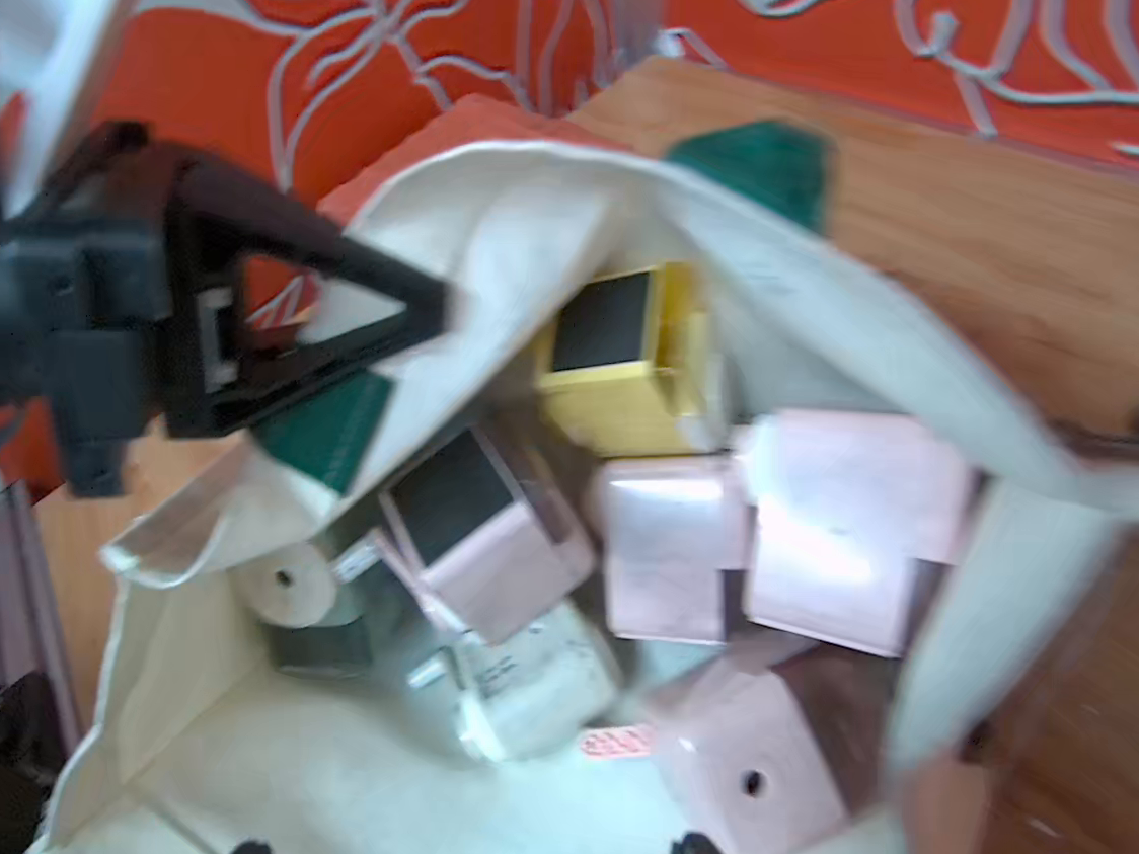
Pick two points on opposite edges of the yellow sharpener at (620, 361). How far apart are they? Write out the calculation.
True size ≈ 7.1 cm
Endpoints: (537, 367), (713, 356)
Apparent size = sqrt((713 - 537)^2 + (367 - 356)^2) = 176 px
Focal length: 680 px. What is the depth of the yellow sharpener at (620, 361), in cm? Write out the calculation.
Distance from the camera = focal length * true size / apparent size = 680 * 7.1 / 176 = 27.4 cm
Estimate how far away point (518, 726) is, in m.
0.305
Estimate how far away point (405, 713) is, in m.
0.327
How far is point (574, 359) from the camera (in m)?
0.277
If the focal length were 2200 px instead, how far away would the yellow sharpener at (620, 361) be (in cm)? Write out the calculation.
Distance from the camera = focal length * true size / apparent size = 2200 * 7.1 / 176 = 88.8 cm
